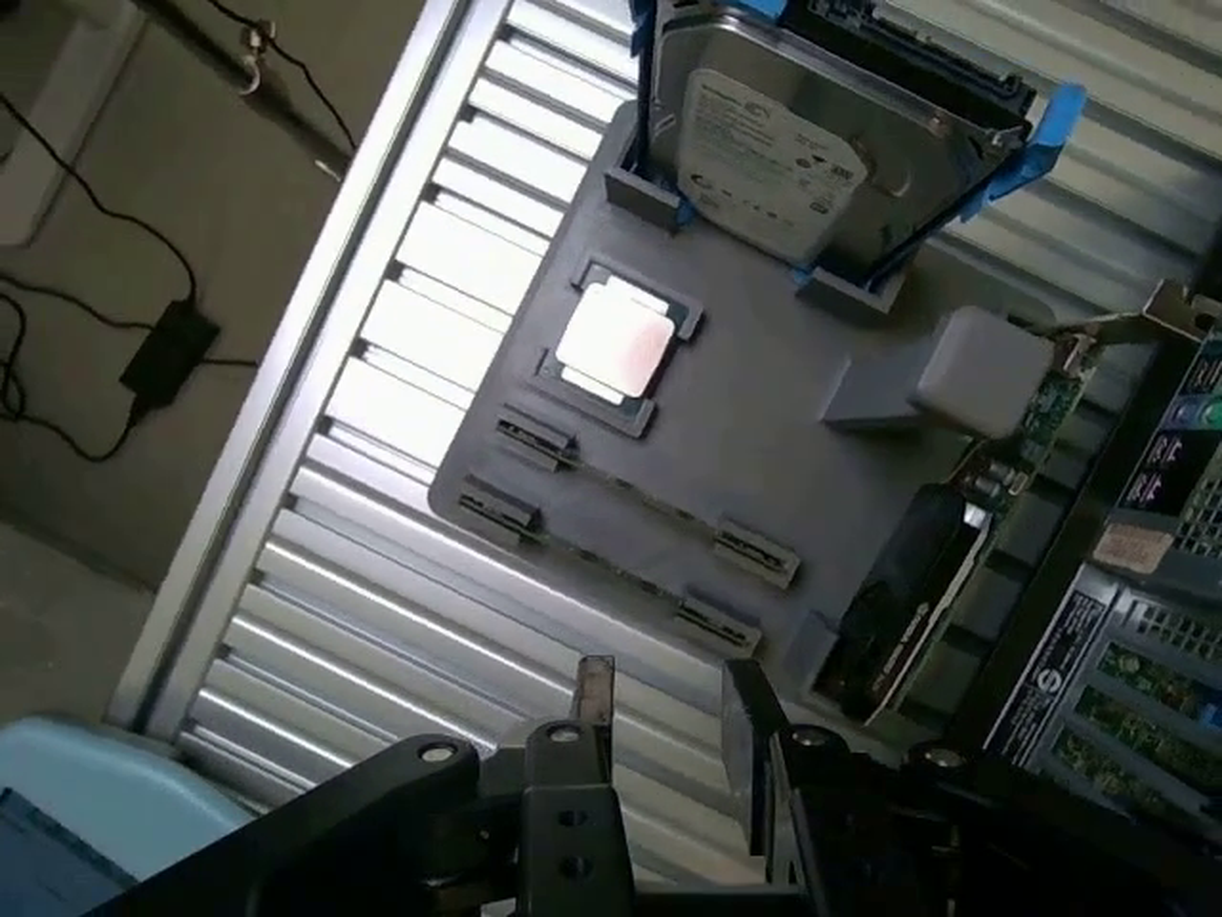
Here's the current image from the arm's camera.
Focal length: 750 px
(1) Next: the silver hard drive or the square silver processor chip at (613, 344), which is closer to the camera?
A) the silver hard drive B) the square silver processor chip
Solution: A)
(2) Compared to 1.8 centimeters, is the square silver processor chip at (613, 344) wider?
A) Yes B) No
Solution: A)
